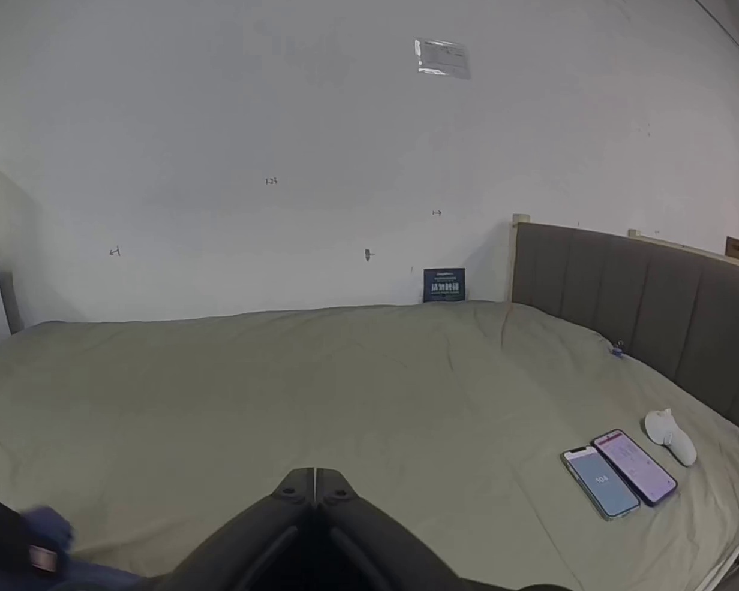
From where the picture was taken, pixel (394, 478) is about 16.2 inches away.
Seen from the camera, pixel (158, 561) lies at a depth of 9.3 inches.
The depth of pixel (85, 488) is 11.9 inches.
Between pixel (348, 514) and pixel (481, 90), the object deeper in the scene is pixel (481, 90).
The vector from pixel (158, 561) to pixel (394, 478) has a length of 12.3 inches.
